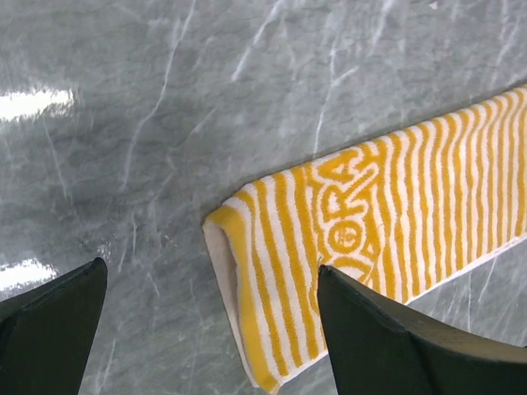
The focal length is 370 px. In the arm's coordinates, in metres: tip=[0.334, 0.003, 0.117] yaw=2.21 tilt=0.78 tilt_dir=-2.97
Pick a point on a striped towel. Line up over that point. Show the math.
Striped towel: at (409, 206)
Going straight down, the gripper lands at: (151, 223)
Error right in the picture ~ 0.231 m
Error up in the picture ~ 0.000 m
Picture right, in the arm's axes = (cos(yaw), sin(yaw)) = (cos(2.21), sin(2.21)) = (-0.597, 0.803)
Picture up, in the arm's axes = (-sin(yaw), cos(yaw)) = (-0.803, -0.597)
Move = error right * picture right + error up * picture up = 0.231 * (-0.597, 0.803) + 0.000 * (-0.803, -0.597) = (-0.138, 0.185) m
Target = tip + move = (0.334, 0.003) + (-0.138, 0.185) = (0.196, 0.188) m
Length of the move = sqrt((-0.138)**2 + 0.185**2) = 0.231 m
Lined up already (within 0.02 m)? 0.231 >= 0.02, so no
